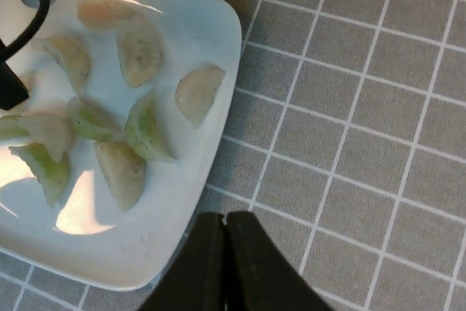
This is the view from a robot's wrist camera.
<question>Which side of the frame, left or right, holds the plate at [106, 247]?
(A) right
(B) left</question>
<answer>(B) left</answer>
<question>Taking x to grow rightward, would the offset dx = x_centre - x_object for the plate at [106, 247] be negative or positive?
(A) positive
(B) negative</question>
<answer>(A) positive</answer>
